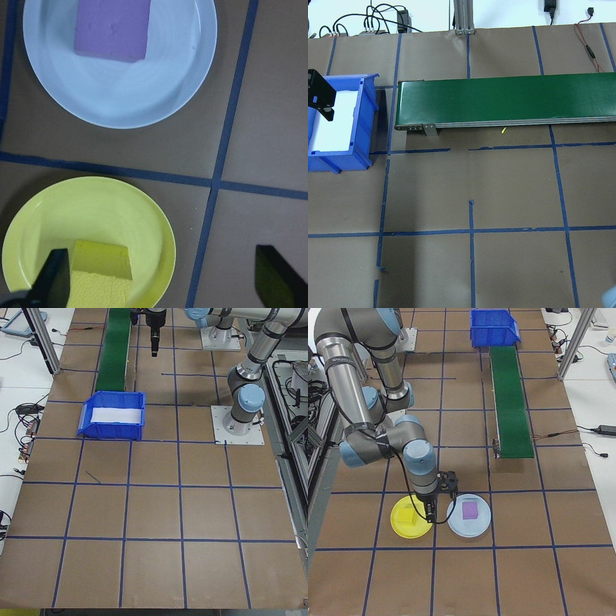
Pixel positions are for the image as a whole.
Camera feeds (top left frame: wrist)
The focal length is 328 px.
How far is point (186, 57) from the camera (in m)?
0.351
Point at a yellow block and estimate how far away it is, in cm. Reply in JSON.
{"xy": [100, 269], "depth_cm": 33.5}
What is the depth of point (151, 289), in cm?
39.1
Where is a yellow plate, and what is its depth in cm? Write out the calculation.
Pixel: (42, 231)
Endpoints: (9, 227), (175, 250)
Span in the image = sqrt((175 - 9)^2 + (250 - 227)^2) = 168 px
Actual span ≈ 18.7 cm
Depth = focal length * actual span / span in the image = 328 * 18.7 / 168 = 36.5 cm
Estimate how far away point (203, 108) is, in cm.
37.2
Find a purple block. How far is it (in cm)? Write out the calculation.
Pixel: (113, 16)
Endpoints: (77, 14), (148, 21)
Span in the image = sqrt((148 - 77)^2 + (21 - 14)^2) = 71 px
Actual span ≈ 6.4 cm
Depth = focal length * actual span / span in the image = 328 * 6.4 / 71 = 29.6 cm
